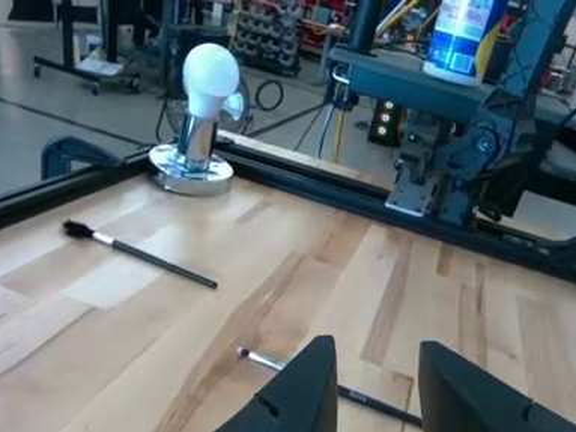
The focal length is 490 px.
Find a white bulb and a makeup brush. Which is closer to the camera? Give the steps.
White bulb: at (209, 69), depth ≈ 50.6 cm
Makeup brush: at (75, 231), depth ≈ 42.0 cm
Comparison: 42.0 < 50.6
Closer to the camera: makeup brush
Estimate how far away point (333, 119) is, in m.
1.072
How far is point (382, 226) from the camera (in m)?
0.595
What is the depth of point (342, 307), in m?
0.419
